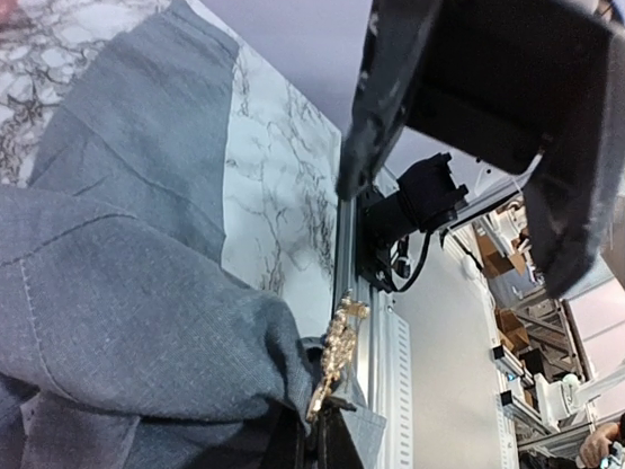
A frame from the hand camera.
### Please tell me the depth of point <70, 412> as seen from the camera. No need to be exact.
13 cm

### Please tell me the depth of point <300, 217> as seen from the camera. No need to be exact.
40 cm

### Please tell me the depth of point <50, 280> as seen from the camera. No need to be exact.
13 cm

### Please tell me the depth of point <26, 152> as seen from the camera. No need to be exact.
20 cm

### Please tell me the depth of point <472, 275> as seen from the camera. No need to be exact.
83 cm

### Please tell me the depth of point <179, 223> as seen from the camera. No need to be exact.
27 cm

